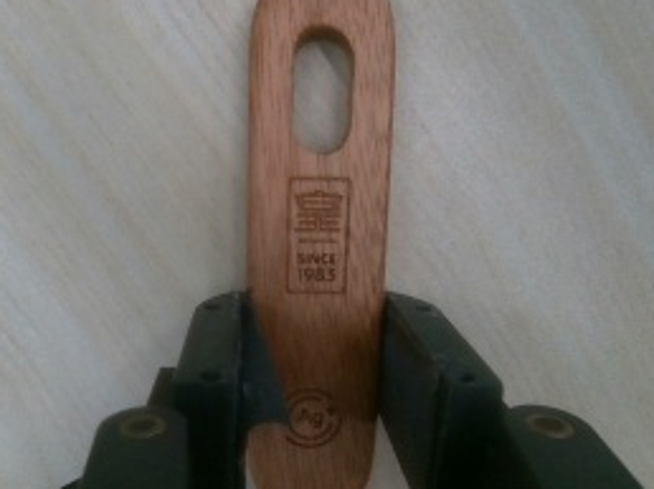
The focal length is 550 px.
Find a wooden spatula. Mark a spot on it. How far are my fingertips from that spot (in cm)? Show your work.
Where the fingertips would meet: at (303, 341), depth ≈ 11.2 cm
Wooden spatula: at (320, 249), depth ≈ 8.9 cm
Forward = object depth - fingertip depth = 8.9 - 11.2 = -2.3 cm
Right of the fingertips ≈ 0.1 cm
Down from the fingertips ≈ -1.7 cm
Distance = √(forward² + right² + down²) = √((-2.3)² + 0.1² + (-1.7)²) = 2.9 cm
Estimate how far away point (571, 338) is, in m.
0.116
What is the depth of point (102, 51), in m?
0.101
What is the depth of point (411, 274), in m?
0.110
